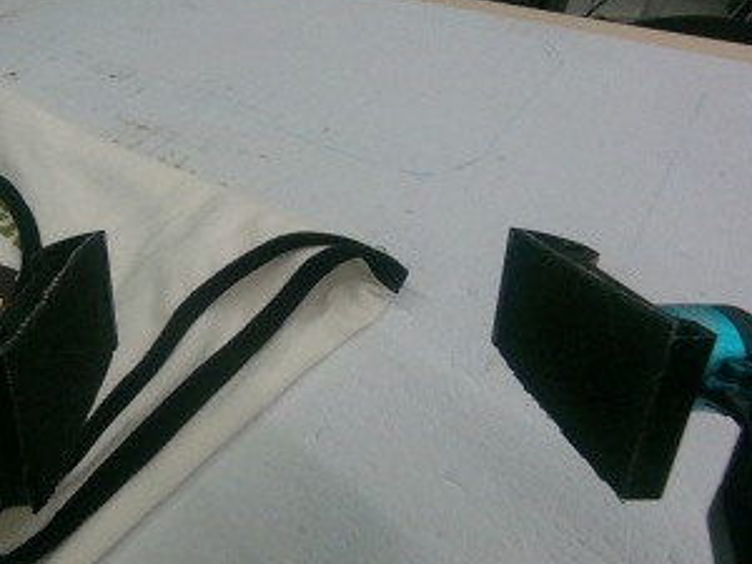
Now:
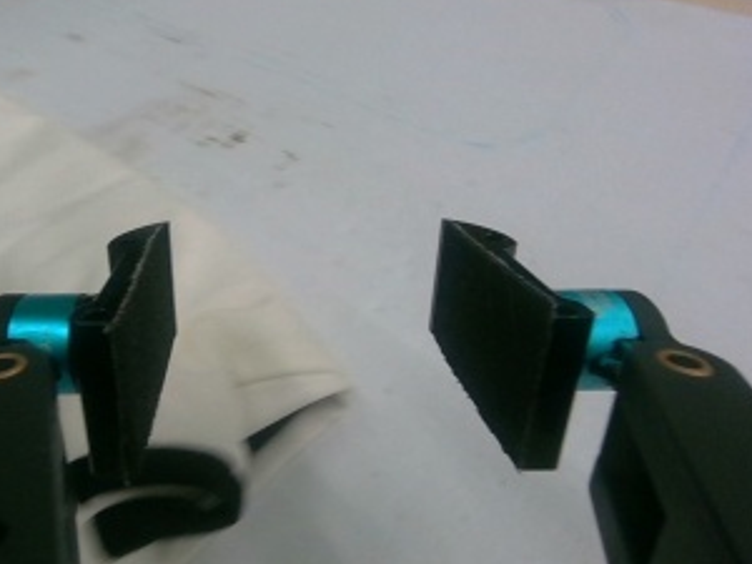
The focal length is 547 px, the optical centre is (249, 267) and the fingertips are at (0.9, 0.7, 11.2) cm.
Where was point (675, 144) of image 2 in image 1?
[610, 168]
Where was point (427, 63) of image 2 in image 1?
[365, 95]
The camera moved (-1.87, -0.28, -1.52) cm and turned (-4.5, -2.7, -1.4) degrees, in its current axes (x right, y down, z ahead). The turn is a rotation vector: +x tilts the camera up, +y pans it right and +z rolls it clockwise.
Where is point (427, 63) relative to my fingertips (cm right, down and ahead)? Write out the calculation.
Match in image 1: (365, 95)
Lens distortion: small
Corrected for the turn = (365, 95) rotated by (4.5, 2.7, 1.4) degrees = (401, 48)
Shift in x = 401 - 427 = -26 px
Pixels from centre = 401 - 249 = 152 px
Depth = (focal length * move right - pixels from centre * move ahead) / shift = (547 * (-1.87) - 152 * (-1.52)) / (-26) = (-1022.89 - (-231.04)) / (-26) = -791.85 / (-26) = 30.5 cm
Right of the camera = (x - centre x) * depth / focal length = (427 - 249) * 30.5 / 547 = 9.9 cm
Down from the camera = (y - centre y) * depth / focal length = (63 - 267) * 30.5 / 547 = -11.4 cm
From the fingertips = (right, down, depth) - fingertips = (9.9, -11.4, 30.5) - (0.9, 0.7, 11.2) = (9.0, -12.1, 19.3) cm
If I closed now, would that point be between the fingertips? no
